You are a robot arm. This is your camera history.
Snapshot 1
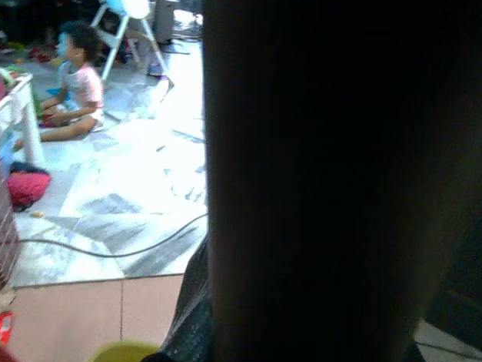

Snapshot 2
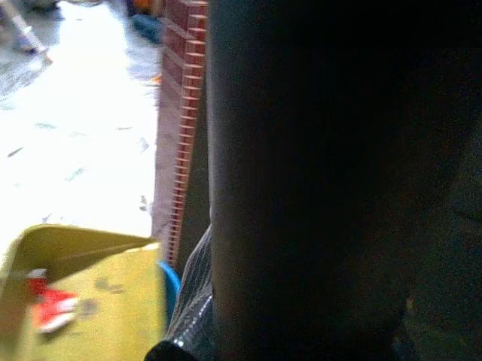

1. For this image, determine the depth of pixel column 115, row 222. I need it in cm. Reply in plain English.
Maybe 103.0 cm.
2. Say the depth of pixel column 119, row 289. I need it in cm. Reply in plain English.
That's 58.0 cm.
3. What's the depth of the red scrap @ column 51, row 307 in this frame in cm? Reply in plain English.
About 53.6 cm.
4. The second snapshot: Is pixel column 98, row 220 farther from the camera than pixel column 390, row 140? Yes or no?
yes
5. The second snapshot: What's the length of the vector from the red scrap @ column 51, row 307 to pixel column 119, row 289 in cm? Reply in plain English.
About 11.1 cm, straight-line.
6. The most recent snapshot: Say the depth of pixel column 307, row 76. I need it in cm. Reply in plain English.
Looks like 5.4 cm.
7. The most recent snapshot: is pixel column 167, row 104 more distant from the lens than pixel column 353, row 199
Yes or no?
yes
